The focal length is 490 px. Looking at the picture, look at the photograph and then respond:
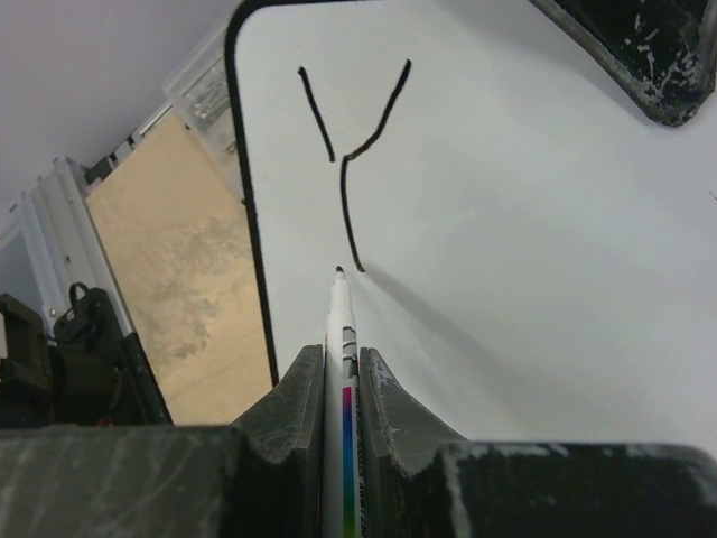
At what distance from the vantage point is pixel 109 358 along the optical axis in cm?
43.6

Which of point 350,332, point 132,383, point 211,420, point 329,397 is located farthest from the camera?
point 132,383

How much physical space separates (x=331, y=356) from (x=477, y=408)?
0.304 ft

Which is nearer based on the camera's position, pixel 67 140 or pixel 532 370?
pixel 532 370

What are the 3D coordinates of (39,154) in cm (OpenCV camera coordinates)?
(-36.7, -13.2, 55.0)

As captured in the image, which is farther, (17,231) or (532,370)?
(17,231)

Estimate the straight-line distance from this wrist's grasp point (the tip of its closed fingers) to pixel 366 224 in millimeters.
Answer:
64

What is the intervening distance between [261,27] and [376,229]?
3.40 inches

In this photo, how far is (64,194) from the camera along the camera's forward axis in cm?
55.2

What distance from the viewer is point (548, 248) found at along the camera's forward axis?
157 mm

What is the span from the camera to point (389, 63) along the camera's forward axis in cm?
16.2

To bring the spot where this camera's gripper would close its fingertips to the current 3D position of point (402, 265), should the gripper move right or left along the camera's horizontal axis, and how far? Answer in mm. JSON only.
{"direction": "right", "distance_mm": 22}

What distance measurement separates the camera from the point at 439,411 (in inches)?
8.06

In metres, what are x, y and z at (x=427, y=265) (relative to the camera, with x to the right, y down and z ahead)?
(0.026, -0.001, 0.184)

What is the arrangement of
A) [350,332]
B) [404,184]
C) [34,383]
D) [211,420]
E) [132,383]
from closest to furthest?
[350,332] < [404,184] < [34,383] < [211,420] < [132,383]

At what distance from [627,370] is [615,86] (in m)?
0.088

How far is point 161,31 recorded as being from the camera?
522 millimetres

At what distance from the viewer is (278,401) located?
9.5cm

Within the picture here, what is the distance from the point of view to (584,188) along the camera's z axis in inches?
5.73

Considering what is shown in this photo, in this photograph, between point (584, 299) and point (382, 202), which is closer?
point (584, 299)

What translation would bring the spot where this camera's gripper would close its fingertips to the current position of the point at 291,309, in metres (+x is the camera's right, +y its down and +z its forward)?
(-0.027, -0.009, 0.082)

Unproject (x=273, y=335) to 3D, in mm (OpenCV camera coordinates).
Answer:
(-43, 33, 243)

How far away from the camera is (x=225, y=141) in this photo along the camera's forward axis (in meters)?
0.464

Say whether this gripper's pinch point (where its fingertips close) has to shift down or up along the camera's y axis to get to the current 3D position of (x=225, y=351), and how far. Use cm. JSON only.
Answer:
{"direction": "down", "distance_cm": 4.1}

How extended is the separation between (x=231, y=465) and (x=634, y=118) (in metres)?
0.141

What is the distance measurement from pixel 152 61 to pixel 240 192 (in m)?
0.223

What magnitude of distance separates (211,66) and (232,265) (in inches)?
8.28
